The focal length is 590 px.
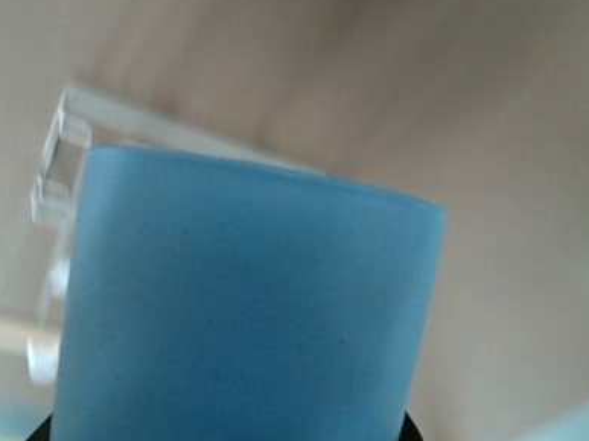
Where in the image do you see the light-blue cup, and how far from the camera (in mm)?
(242,353), 93 mm

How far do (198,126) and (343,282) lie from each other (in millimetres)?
379

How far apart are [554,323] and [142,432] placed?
69.5cm

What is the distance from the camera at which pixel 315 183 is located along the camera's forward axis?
9.0cm

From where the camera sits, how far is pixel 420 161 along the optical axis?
0.498 metres

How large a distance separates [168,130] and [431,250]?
375 mm

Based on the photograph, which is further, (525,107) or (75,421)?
(525,107)

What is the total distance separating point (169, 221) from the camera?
0.295 feet

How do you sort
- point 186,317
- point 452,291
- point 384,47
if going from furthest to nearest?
point 452,291 → point 384,47 → point 186,317

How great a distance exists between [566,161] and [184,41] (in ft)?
1.097

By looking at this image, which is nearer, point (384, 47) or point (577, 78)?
point (384, 47)

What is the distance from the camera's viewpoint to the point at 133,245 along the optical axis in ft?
0.304

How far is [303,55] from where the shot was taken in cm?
41.4

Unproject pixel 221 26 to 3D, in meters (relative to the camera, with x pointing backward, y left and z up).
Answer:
(-0.393, 0.050, 0.132)

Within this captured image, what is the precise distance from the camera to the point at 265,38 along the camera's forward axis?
1.320 ft

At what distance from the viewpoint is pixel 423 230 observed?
105 millimetres

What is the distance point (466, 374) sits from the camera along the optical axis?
2.577ft

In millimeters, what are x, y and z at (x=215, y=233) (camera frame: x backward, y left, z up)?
(-89, 12, -2)
